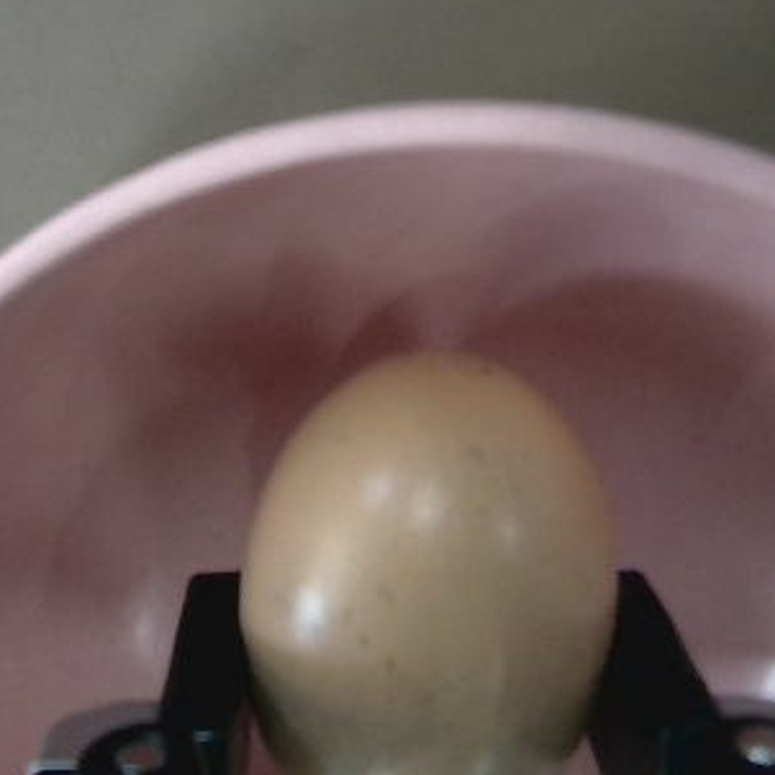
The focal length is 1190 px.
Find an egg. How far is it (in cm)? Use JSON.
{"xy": [427, 570], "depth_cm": 12.2}
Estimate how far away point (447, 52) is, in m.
0.150
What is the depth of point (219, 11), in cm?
15.1
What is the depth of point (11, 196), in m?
0.160
